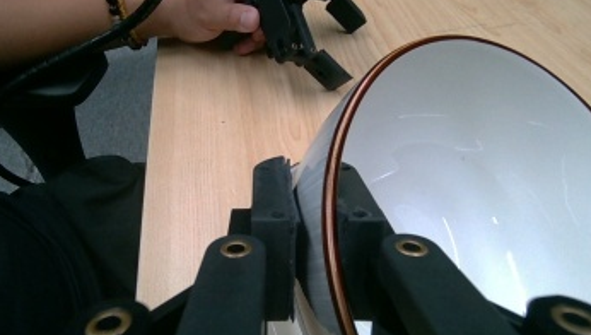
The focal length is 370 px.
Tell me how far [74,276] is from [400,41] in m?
0.369

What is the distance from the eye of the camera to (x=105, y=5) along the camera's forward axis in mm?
340

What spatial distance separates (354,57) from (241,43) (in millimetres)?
114

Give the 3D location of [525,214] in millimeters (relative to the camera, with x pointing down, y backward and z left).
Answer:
(18, -147, -87)

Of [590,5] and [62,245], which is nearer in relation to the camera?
[62,245]

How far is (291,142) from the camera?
308 mm

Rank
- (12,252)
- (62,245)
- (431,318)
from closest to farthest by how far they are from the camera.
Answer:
(431,318) < (12,252) < (62,245)

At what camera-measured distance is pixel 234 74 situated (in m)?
0.364

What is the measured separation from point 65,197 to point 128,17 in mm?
170

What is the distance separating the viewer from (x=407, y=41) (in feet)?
1.273

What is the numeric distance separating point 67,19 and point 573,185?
39.7 cm

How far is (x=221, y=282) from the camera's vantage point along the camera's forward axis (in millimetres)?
59

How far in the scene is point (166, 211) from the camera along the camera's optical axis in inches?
10.68

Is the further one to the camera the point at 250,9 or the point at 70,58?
the point at 70,58

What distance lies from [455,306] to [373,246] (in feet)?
0.071

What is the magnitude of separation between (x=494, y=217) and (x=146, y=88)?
131.4 centimetres

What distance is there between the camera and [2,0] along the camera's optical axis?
0.315 metres

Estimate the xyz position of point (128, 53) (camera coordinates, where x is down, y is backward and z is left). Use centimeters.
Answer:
(-44.3, -139.8, 64.9)

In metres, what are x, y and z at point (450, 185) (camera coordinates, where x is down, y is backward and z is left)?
(0.007, -0.156, -0.063)

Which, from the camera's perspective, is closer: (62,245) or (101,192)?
(62,245)

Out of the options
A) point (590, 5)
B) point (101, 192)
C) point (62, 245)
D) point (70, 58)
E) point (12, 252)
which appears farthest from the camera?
point (590, 5)

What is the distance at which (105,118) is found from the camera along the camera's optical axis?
119.6cm

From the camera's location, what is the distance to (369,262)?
0.245ft
